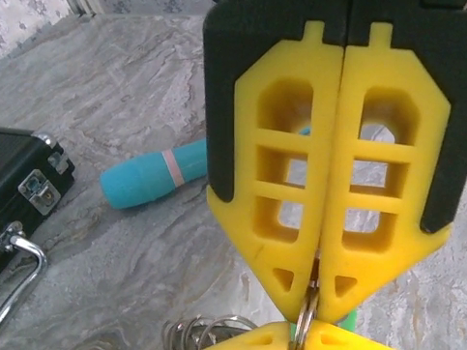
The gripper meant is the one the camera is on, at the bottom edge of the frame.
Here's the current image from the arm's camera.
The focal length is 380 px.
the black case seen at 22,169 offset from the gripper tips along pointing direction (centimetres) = 24.5
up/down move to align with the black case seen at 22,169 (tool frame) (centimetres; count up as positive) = -5.0
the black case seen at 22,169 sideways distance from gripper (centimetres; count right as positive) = -24.3
